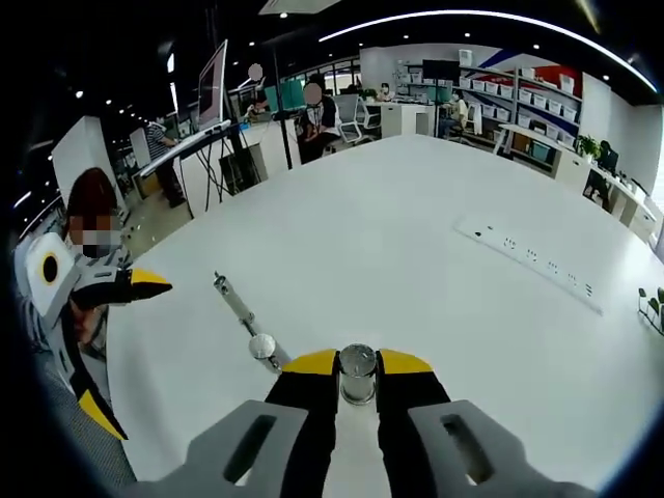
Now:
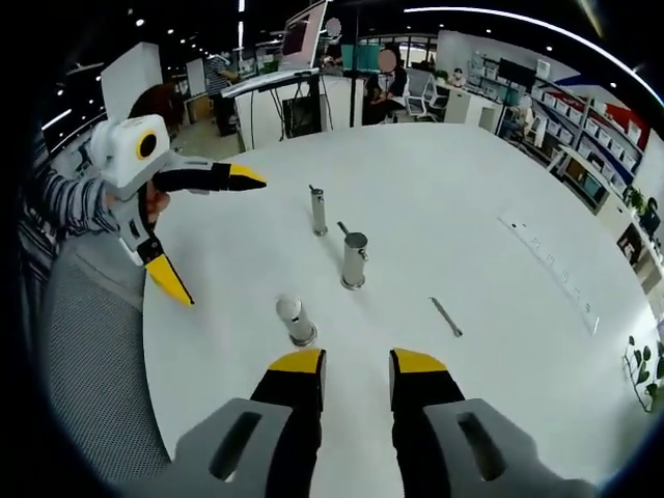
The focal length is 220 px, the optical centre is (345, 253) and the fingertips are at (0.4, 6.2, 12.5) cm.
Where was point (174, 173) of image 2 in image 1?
[87, 290]
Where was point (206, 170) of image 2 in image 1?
[111, 282]
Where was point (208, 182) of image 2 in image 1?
[118, 290]
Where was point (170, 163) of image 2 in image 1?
[81, 279]
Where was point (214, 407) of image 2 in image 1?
out of view
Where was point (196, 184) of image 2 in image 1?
[109, 297]
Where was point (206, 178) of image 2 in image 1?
[116, 290]
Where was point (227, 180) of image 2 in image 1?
[133, 289]
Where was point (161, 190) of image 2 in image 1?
[83, 308]
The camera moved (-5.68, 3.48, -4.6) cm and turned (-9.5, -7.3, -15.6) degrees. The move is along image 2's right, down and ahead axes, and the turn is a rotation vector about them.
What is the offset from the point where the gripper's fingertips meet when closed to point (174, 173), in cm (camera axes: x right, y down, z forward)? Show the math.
Same point in image 1: (87, 290)
Lens distortion: too large to triangulate
Depth ≈ 17.0 cm
Right of the camera ≈ -18.2 cm
Down from the camera ≈ -8.5 cm
From the fingertips = (right, down, depth) − fingertips = (-18.2, -8.5, 17.0) − (0.4, 6.2, 12.5) = (-18.6, -14.7, 4.5) cm
Between the fingers? no
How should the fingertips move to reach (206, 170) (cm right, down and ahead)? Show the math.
Same point in image 1: (111, 282)
Lens distortion: too large to triangulate
Depth ≈ 19.4 cm
Right of the camera ≈ -15.2 cm
Down from the camera ≈ -9.1 cm
From the fingertips = (right, down, depth) − fingertips = (-15.2, -9.1, 19.4) − (0.4, 6.2, 12.5) = (-15.6, -15.3, 6.9) cm
Between the fingers? no
